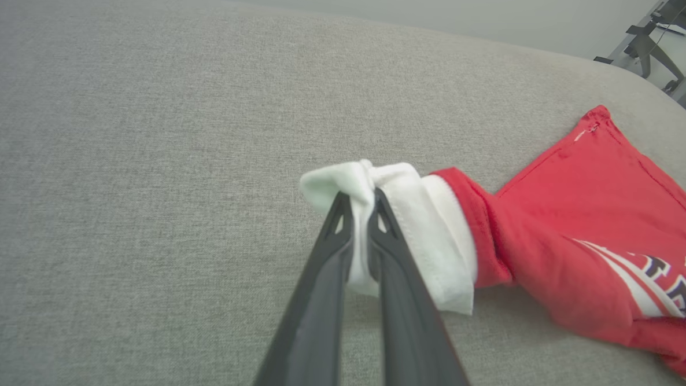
> Estimate depth: the surface at x=97, y=212. Answer in m.
around 0.154 meters
> Depth of the surface at x=604, y=102 from the viewer? Answer in m.
around 0.344 meters
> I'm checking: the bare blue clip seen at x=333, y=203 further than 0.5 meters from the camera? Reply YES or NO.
I don't see the bare blue clip anywhere in the frame.
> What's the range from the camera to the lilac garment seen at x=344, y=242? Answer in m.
This photo doesn't show any lilac garment.
